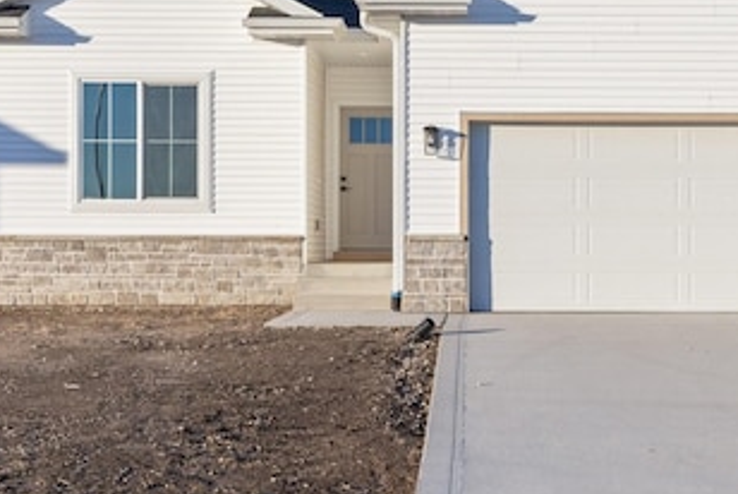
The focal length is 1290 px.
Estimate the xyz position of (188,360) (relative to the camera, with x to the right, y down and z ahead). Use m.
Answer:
(-1.59, 1.00, 11.51)

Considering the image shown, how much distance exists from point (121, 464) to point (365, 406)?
7.04 ft

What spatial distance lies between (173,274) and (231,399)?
7763 millimetres

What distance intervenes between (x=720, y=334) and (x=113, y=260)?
8.27m

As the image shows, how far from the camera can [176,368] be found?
1109 centimetres

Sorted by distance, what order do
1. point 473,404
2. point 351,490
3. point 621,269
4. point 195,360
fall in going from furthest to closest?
point 621,269 → point 195,360 → point 473,404 → point 351,490

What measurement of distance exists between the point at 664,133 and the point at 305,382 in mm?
6180

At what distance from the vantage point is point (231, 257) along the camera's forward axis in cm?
1692

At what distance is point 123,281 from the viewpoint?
17.0 meters

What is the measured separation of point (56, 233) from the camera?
56.0ft

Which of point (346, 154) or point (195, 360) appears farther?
point (346, 154)

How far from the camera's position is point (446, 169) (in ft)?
47.5

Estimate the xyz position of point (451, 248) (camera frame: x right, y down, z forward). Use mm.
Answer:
(929, 14, 14426)

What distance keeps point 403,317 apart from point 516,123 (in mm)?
2525

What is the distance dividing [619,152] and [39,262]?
7.69 metres

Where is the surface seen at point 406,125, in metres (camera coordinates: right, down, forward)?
(0.42, -1.36, 14.53)

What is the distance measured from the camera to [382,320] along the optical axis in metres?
13.9

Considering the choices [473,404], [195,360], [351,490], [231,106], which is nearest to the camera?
[351,490]

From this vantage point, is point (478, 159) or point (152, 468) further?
point (478, 159)

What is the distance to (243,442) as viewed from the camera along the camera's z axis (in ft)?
26.1

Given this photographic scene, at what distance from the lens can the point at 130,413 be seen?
894 cm

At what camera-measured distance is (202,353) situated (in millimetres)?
11973
